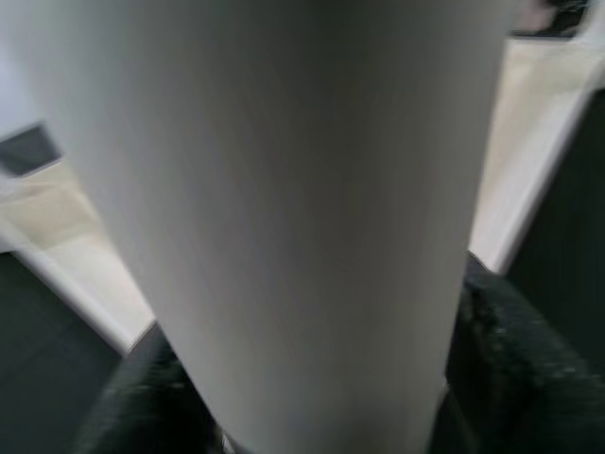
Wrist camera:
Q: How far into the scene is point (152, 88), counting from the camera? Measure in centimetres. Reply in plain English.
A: The distance between the lens and point (152, 88) is 4.1 cm.
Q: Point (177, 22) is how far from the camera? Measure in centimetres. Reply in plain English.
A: The distance from the camera to point (177, 22) is 3.8 cm.
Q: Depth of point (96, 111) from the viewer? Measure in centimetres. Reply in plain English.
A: The range from the camera to point (96, 111) is 4.5 cm.
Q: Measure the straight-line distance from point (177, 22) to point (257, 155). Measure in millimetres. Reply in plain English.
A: Point (257, 155) lies at a distance from point (177, 22) of about 16 mm.
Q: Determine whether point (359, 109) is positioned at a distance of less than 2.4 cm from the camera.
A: No.
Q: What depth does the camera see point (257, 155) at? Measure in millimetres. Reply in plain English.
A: The distance between the lens and point (257, 155) is 44 mm.
